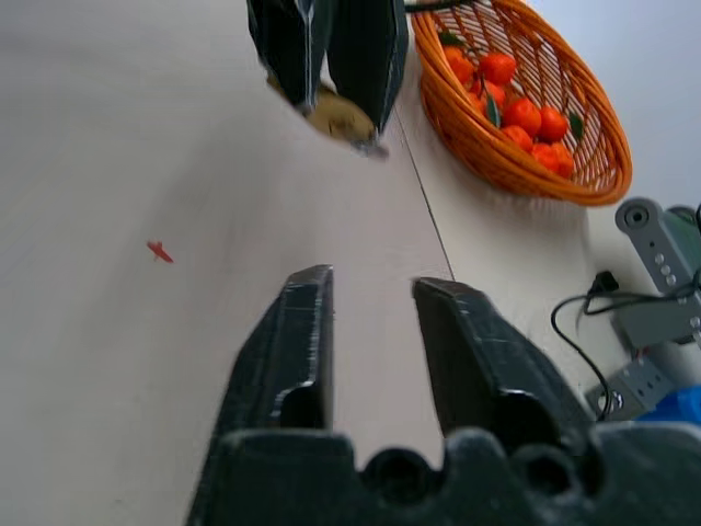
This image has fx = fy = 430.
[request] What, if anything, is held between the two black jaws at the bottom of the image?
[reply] Nothing is held between the two black jaws at the bottom.
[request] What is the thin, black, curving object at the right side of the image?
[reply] A black cable
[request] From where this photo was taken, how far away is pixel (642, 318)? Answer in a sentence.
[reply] In camera coordinates, pixel (642, 318) has a depth of 398 mm.
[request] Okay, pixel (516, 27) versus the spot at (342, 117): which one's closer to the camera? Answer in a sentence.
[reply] Checking pixel (516, 27) against the spot at (342, 117), the one with less depth is the spot at (342, 117).
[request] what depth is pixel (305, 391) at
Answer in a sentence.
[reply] From the lens, pixel (305, 391) is about 64 mm away.
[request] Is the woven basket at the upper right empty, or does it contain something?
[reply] The basket contains several round, orange-red objects with green leaves.
